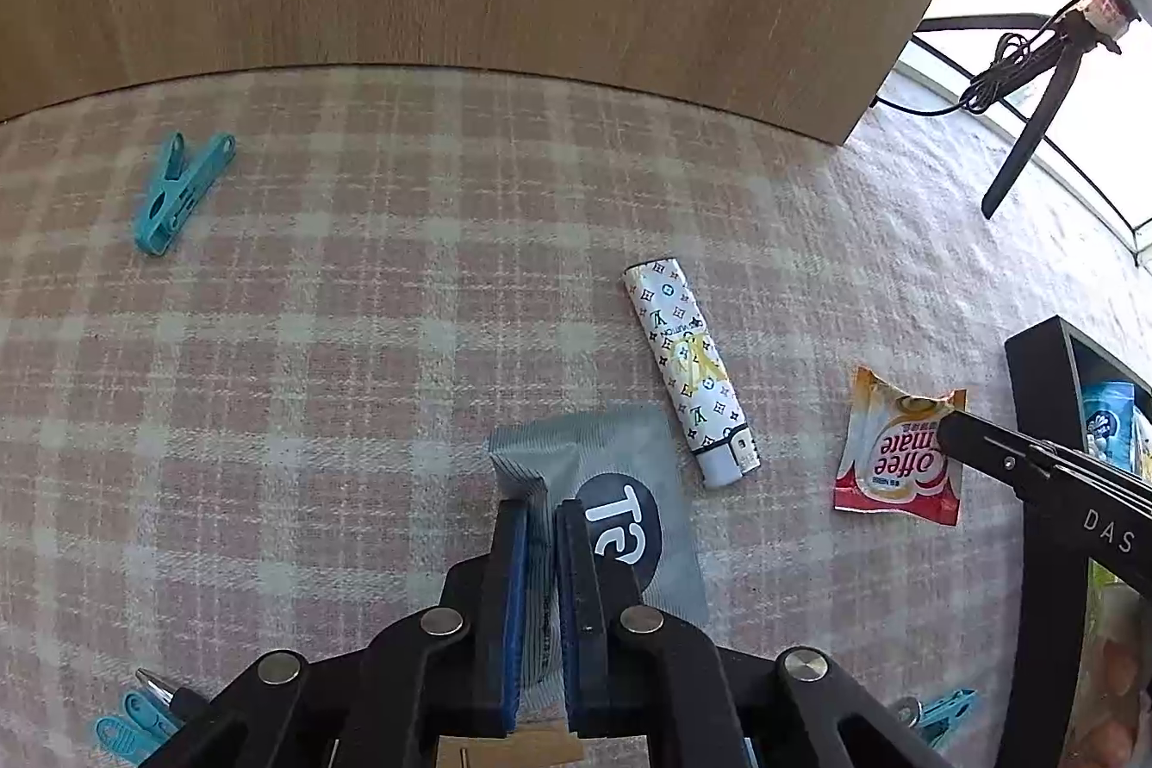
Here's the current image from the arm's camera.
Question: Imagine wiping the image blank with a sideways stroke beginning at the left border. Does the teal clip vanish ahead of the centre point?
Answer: yes

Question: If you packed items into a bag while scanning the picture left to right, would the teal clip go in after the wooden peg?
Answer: no

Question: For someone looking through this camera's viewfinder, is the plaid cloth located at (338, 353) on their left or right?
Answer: left

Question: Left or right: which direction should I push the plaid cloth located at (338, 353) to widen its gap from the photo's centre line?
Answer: left

